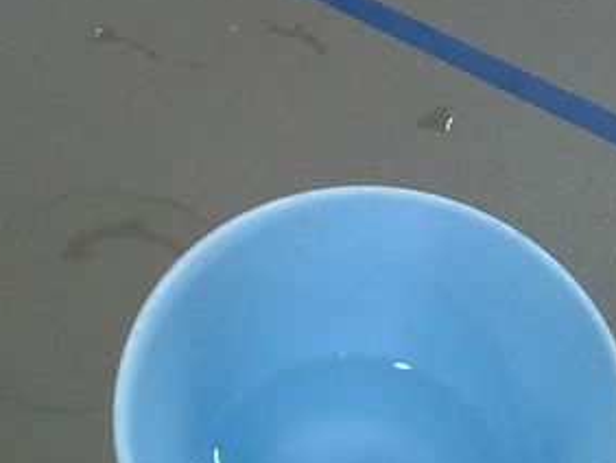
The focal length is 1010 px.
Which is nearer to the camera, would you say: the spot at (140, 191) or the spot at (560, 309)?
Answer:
That would be the spot at (560, 309).
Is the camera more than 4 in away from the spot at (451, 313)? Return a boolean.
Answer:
True
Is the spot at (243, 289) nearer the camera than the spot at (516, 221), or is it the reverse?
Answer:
The spot at (243, 289) is closer.
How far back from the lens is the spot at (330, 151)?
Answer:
About 11.2 in from the camera.
